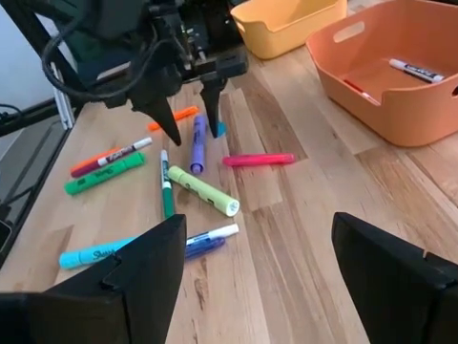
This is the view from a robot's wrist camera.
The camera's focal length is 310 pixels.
Measured along the approach axis, the fingertips are short of the pink marker at <283, 158> by 24.5 cm.
Distance from the claw tips to the light green marker at <226, 204> is estimated at 21.3 cm.
The purple marker at <197, 166> is located 28.9 cm from the end effector's fingertips.
For the fingers to line up with the pink marker at <283, 158>, the hand should shift 4.6 cm right.
